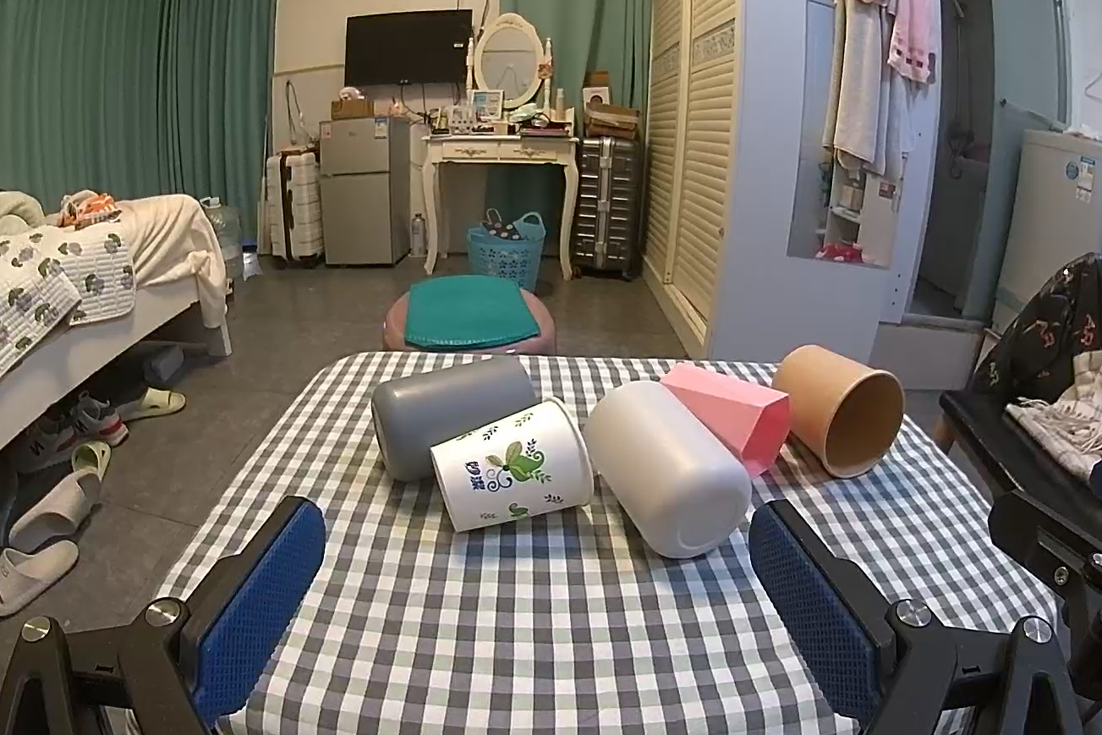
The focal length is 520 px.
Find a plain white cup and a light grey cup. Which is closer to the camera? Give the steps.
Plain white cup: pixel (669, 472), depth: about 26.1 cm
Light grey cup: pixel (419, 411), depth: about 31.4 cm
Depths: 26.1 < 31.4
Closer to the camera: plain white cup
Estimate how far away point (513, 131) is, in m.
2.38
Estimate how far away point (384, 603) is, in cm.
24.2
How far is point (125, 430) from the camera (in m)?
1.12
